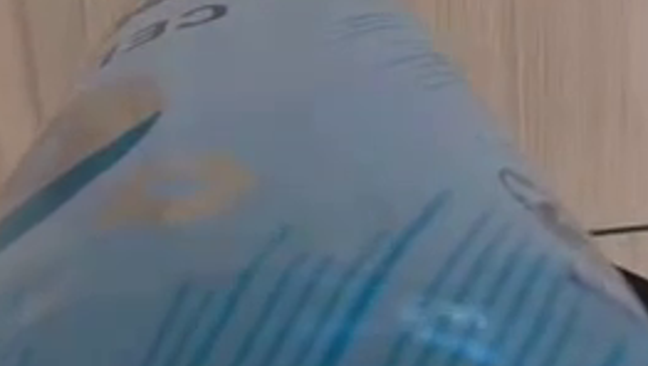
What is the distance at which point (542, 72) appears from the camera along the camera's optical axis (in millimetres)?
218

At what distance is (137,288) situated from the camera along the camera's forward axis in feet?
0.18

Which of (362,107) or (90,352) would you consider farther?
(362,107)

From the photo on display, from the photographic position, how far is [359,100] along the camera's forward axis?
0.08 m

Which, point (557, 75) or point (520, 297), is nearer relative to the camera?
point (520, 297)

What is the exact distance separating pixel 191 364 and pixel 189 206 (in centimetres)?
1.5

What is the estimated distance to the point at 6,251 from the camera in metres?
0.06

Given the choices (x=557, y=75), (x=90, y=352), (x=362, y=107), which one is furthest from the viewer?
(x=557, y=75)

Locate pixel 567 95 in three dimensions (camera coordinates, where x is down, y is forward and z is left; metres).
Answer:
(-0.023, 0.221, -0.062)

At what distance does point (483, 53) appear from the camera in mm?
213

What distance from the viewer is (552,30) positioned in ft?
0.70

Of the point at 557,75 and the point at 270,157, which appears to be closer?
the point at 270,157

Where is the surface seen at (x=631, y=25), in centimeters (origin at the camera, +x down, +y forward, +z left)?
(-4.1, 21.9, -7.8)

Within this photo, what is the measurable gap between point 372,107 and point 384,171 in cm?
1.2

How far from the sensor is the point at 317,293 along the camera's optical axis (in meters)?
0.06

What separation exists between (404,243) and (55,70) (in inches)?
7.97

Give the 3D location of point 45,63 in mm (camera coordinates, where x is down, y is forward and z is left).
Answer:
(-37, 238, 87)

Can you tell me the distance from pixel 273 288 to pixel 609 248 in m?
0.20

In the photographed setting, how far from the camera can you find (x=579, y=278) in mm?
65

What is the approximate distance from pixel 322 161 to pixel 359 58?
25 mm

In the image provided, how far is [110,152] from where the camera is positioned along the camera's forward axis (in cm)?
7.2

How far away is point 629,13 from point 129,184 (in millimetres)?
183

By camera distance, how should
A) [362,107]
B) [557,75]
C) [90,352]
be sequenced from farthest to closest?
[557,75], [362,107], [90,352]
